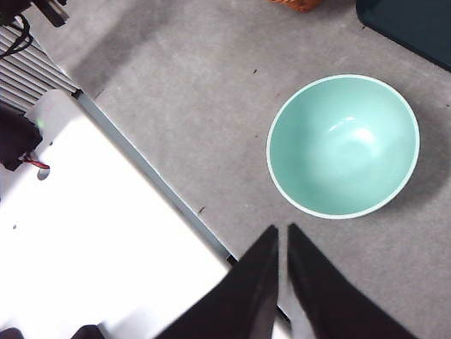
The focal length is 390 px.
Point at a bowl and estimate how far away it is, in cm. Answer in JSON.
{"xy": [344, 140], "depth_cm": 35.9}
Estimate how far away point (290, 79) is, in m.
0.40
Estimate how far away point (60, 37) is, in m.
0.56
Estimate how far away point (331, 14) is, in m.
0.42
